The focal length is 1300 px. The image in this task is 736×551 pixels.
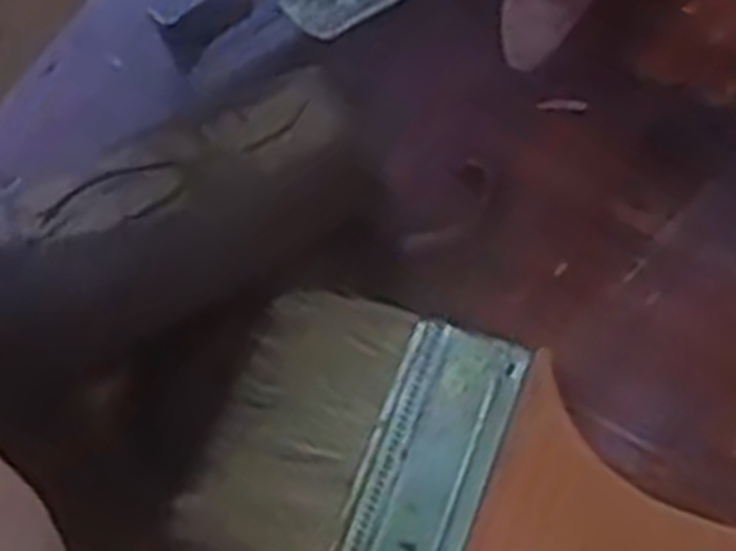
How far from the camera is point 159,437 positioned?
311 millimetres

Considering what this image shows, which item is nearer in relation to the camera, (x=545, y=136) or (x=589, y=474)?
(x=589, y=474)

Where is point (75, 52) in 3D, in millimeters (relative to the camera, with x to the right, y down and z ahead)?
(-80, -61, 360)

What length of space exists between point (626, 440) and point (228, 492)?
92mm

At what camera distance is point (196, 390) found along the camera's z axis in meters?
0.317

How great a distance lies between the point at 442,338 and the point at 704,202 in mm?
77

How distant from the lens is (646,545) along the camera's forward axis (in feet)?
0.918

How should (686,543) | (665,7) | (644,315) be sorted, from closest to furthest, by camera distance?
(686,543)
(644,315)
(665,7)

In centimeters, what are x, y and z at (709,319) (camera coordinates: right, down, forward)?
(8.2, 1.1, 31.0)

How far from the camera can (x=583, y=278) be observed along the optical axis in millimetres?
316

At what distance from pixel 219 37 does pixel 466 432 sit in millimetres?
131

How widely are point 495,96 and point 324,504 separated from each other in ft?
0.383

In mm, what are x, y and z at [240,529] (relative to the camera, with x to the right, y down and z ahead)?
(-28, 56, 286)

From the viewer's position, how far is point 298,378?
300 millimetres

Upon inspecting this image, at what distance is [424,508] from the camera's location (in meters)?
0.286

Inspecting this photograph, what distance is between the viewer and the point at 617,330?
0.310 metres

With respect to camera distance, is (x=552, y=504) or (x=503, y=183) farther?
(x=503, y=183)

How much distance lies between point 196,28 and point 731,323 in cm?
15.9

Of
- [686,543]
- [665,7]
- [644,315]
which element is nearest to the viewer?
[686,543]

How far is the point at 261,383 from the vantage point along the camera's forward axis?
302mm

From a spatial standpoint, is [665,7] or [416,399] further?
[665,7]

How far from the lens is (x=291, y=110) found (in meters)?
0.299

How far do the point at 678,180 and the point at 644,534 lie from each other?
0.308 feet
